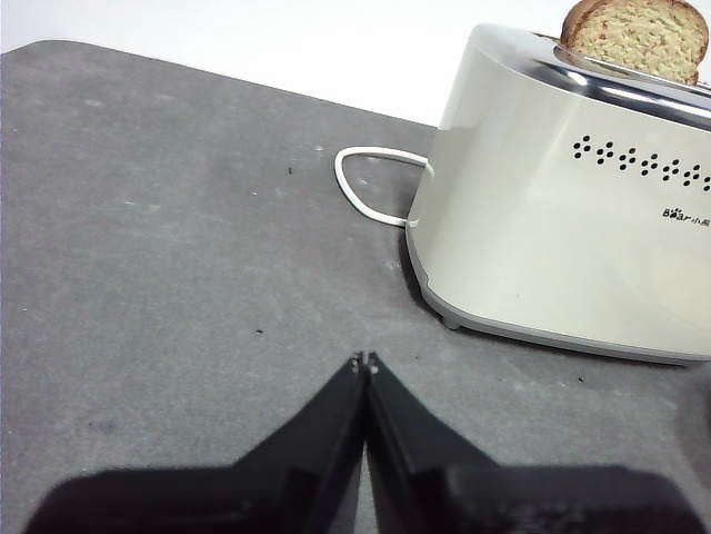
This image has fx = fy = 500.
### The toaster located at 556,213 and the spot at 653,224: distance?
5.9 cm

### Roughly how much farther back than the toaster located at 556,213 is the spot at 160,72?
36.0 cm

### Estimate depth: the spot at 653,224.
29.5 cm

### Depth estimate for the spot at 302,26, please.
69.0 cm

